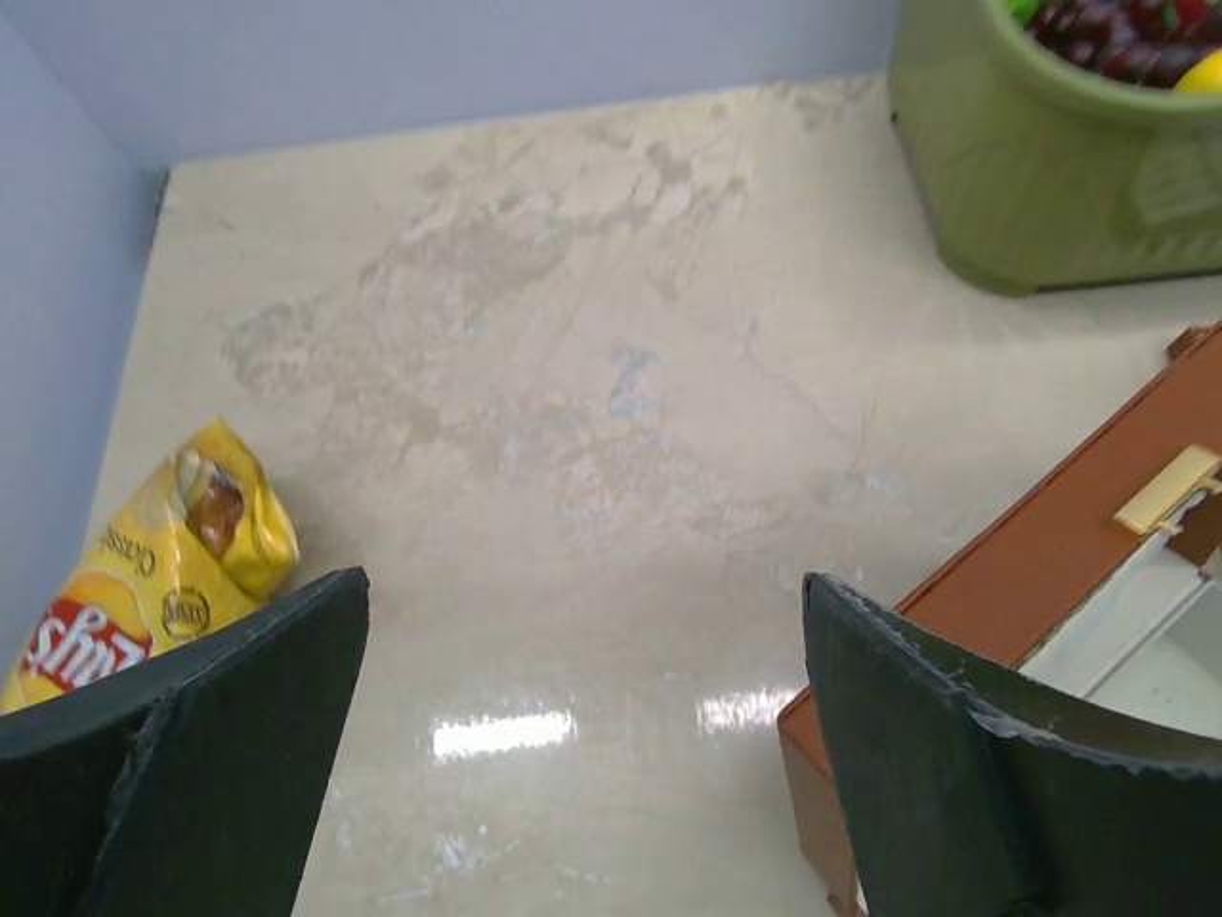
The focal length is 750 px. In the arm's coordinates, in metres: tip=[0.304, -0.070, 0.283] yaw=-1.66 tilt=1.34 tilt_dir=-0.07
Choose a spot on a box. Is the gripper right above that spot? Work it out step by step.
Box: at (1089, 591)
Spot straight below the gripper: (644, 760)
Offset right in the image ≈ 0.121 m
Offset up in the image ≈ 0.010 m
Image right, in the arm's axes = (cos(yaw), sin(yaw)) = (cos(-1.66), sin(-1.66)) = (-0.089, -0.996)
Image up, in the arm's axes = (-sin(yaw), cos(yaw)) = (0.996, -0.089)
Move = offset right × image right + offset up × image up = 0.121 × (-0.089, -0.996) + 0.010 × (0.996, -0.089) = (-0.001, -0.121) m
New position = tip + move = (0.304, -0.070) + (-0.001, -0.121) = (0.303, -0.191) m
Length of the move = √((-0.001)² + (-0.121)²) = 0.121 m
Lined up (within 0.02 m)? 0.121 ≥ 0.02, so no
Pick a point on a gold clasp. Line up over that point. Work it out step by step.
Gold clasp: at (1152, 511)
Spot straight below the gripper: (644, 760)
Offset right in the image ≈ 0.139 m
Offset up in the image ≈ 0.028 m
Image right, in the arm's axes = (cos(yaw), sin(yaw)) = (cos(-1.66), sin(-1.66)) = (-0.089, -0.996)
Image up, in the arm's axes = (-sin(yaw), cos(yaw)) = (0.996, -0.089)
Move = offset right × image right + offset up × image up = 0.139 × (-0.089, -0.996) + 0.028 × (0.996, -0.089) = (0.016, -0.141) m
New position = tip + move = (0.304, -0.070) + (0.016, -0.141) = (0.320, -0.211) m
Length of the move = √(0.016² + (-0.141)²) = 0.142 m
Lined up before moving (within 0.02 m)? 0.142 ≥ 0.02, so no
